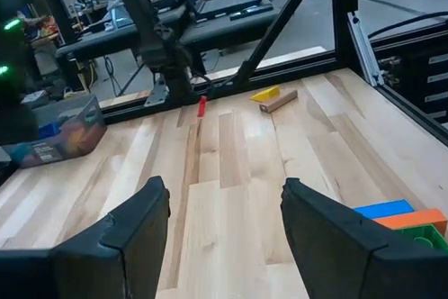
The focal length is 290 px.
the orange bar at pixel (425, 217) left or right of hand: right
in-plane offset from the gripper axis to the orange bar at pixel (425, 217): right 0.183 m / down 0.091 m
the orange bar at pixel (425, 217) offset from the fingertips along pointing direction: 0.113 m
